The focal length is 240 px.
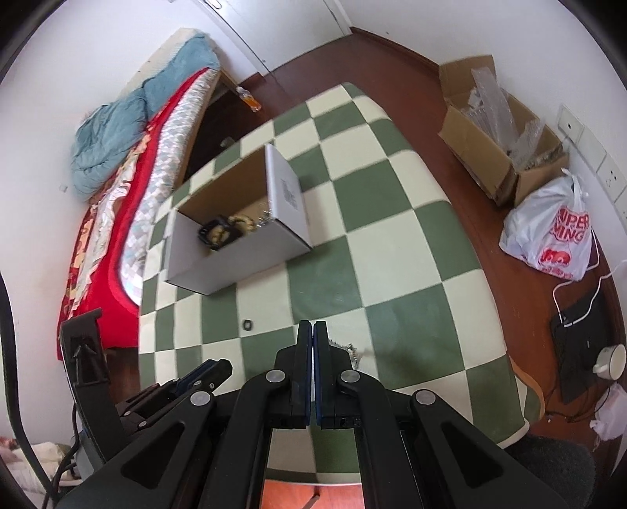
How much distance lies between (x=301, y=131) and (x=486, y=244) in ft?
1.890

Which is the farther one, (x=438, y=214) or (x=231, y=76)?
(x=231, y=76)

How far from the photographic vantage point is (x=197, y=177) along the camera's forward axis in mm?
476

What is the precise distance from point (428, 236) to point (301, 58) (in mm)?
2269

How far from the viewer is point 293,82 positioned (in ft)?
4.550

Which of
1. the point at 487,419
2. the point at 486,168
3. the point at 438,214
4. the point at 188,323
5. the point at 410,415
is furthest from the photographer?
the point at 486,168

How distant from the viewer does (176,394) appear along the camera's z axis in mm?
169

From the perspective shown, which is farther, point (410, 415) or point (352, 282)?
point (352, 282)

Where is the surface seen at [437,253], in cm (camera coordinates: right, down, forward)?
(11.7, -1.2, 20.4)

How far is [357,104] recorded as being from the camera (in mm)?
322

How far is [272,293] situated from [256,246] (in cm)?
6.2

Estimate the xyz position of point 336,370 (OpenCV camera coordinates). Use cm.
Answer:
(1.0, 4.0, 8.7)

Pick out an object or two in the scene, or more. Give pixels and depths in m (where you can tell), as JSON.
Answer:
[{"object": "cardboard box", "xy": [498, 157], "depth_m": 0.424}, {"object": "loose ring", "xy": [248, 325]}, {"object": "white box", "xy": [235, 251], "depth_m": 0.241}, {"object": "white plastic bag", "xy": [549, 235]}, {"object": "red blanket", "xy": [114, 243], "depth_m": 0.528}, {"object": "silver chain", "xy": [347, 349]}]

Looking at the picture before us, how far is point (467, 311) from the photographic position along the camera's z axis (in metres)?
0.175

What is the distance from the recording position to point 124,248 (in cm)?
51.5

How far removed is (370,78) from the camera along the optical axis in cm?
103.1

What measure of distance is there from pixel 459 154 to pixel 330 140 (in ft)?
1.704

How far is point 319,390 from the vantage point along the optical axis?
7.8 cm
